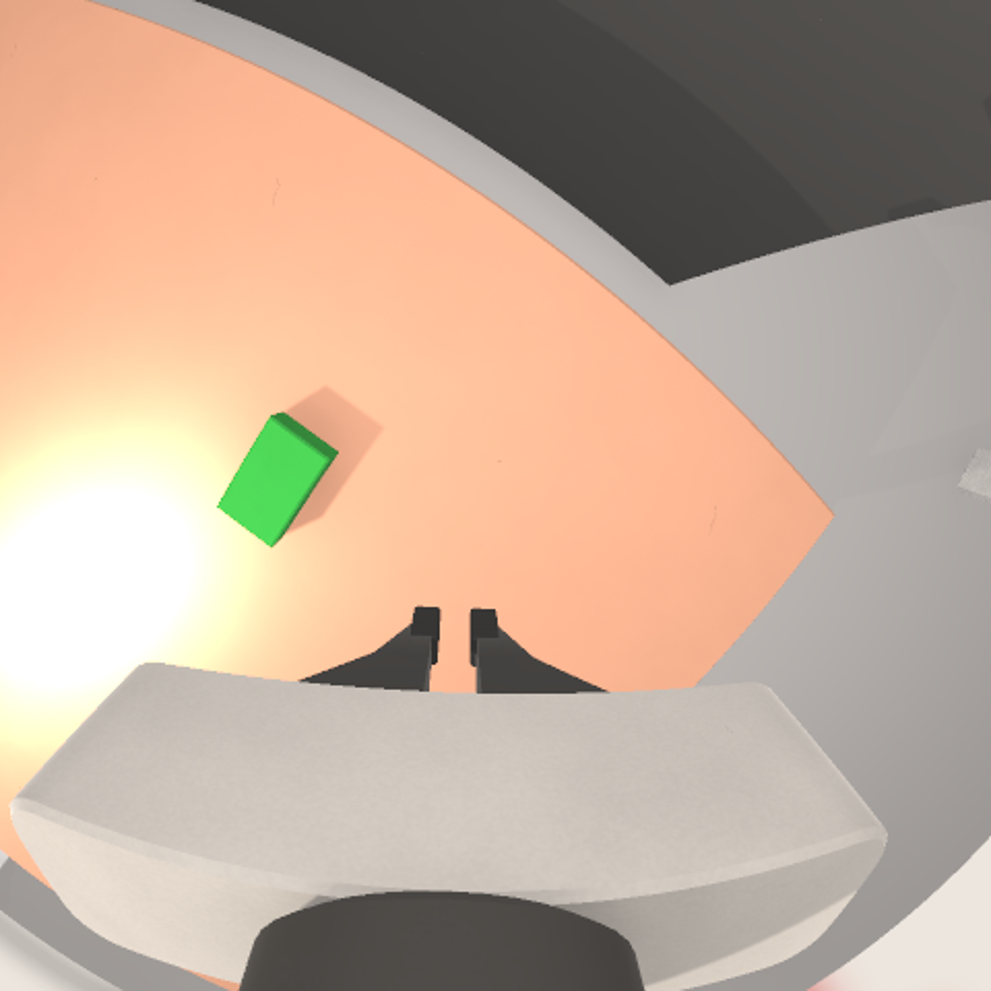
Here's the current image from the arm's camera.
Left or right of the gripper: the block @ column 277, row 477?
Left for the block @ column 277, row 477.
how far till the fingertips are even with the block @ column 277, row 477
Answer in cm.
10.3 centimeters from the fingertips.
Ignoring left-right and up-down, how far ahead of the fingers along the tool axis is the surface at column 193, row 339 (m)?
Approximately 0.124 meters.
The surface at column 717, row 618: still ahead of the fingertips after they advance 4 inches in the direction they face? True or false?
True.
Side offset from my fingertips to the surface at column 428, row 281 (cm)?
Something like 1.5 centimeters to the left.
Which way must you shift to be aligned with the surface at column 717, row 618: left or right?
Easy: right.
